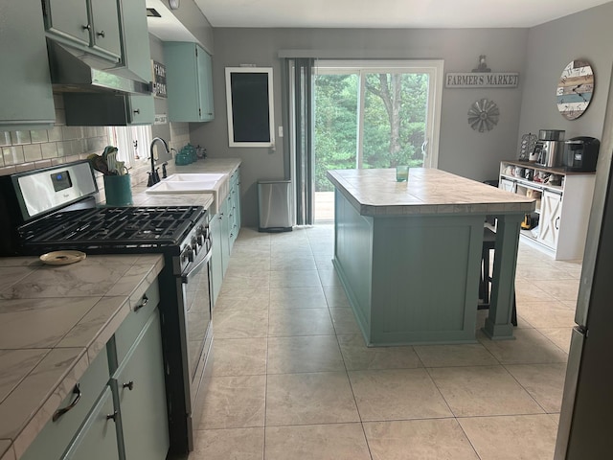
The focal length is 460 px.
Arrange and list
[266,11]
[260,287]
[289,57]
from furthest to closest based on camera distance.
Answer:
1. [289,57]
2. [266,11]
3. [260,287]

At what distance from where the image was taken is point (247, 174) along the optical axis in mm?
6016

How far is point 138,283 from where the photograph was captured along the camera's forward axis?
144cm

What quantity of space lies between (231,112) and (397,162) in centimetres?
229

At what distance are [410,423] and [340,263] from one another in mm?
2122

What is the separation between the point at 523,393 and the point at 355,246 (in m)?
1.44

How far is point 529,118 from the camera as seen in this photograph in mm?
5883

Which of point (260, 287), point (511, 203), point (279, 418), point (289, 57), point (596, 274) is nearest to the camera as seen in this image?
point (596, 274)

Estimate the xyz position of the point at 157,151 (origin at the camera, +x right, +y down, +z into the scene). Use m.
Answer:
(-1.33, -0.70, 4.11)

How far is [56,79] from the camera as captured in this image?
1562mm

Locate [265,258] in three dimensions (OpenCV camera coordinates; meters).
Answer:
(-0.42, 0.29, 4.79)

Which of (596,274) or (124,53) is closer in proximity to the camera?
(596,274)

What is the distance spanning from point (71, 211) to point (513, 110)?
5.62m

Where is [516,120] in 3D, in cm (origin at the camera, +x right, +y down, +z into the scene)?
(278, -145, 609)

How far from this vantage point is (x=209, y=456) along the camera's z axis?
6.49ft

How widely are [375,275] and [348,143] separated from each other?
3.64 m

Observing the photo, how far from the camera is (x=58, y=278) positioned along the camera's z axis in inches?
58.2

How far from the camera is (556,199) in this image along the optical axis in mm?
4676

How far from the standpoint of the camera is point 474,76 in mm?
5879

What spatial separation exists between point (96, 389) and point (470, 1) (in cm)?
476

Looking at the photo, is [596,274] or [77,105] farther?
[77,105]

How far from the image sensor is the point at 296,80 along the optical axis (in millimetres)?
5707

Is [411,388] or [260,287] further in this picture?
[260,287]
